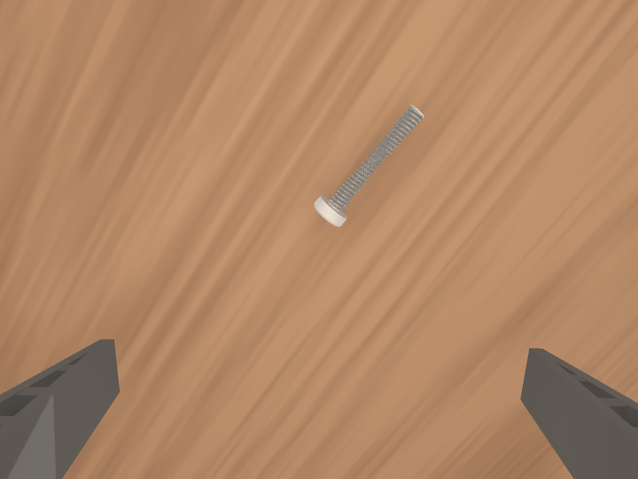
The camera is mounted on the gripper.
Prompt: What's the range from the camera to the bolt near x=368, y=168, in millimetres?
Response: Roughly 108 mm.

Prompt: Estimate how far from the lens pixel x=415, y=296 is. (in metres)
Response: Close to 0.127 m.

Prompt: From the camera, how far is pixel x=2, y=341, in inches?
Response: Roughly 5.1 in.

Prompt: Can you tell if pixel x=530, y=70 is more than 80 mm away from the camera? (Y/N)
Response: Y

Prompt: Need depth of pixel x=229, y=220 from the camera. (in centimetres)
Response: I'd estimate 11.8 cm.

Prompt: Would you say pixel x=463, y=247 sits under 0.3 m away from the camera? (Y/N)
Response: Y

